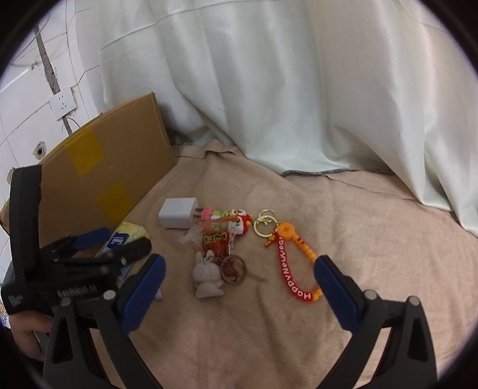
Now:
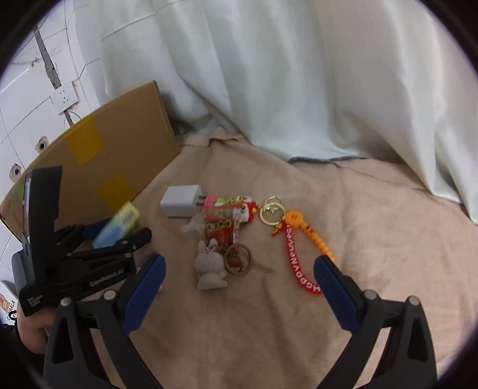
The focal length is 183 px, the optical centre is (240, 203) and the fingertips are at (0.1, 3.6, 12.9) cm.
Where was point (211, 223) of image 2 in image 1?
[207, 235]
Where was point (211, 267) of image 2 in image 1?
[208, 277]
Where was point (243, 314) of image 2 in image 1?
[238, 321]
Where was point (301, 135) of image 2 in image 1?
[294, 148]
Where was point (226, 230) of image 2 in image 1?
[222, 242]
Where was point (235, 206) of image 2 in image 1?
[231, 220]
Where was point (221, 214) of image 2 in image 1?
[217, 227]
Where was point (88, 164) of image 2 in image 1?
[88, 174]
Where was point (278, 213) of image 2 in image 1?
[271, 226]
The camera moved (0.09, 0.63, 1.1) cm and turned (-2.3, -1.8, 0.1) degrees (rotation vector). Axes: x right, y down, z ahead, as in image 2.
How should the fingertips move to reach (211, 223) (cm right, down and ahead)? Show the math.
Match in image 1: (207, 235)
Lens distortion: small
With the camera's turn undone = (207, 235) rotated by (2.3, 1.8, -0.1) degrees = (213, 227)
Parallax in y = 227 - 223 = 4 px, too small to triangulate
Depth ≈ 18.0 cm
Right of the camera = (x - centre x) * depth / focal length = (211 - 240) * 18.0 / 183 = -2.9 cm
Down from the camera = (y - centre y) * depth / focal length = (223 - 203) * 18.0 / 183 = 2.0 cm
From the fingertips = (right, down, depth) - fingertips = (-2.9, 2.0, 18.0) - (0.1, 3.6, 12.9) = (-3.0, -1.6, 5.1) cm
Between the fingers? no
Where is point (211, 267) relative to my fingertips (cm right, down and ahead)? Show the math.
Match in image 1: (208, 277)
Lens distortion: small
With the camera's turn undone = (208, 277) rotated by (2.3, 1.8, -0.1) degrees = (214, 268)
Parallax in x = 214 - 211 = 3 px, too small to triangulate
Depth ≈ 15.1 cm
Right of the camera ≈ -2.5 cm
Down from the camera ≈ 5.6 cm
From the fingertips = (right, down, depth) - fingertips = (-2.5, 5.6, 15.1) - (0.1, 3.6, 12.9) = (-2.6, 2.0, 2.2) cm
Between the fingers? no
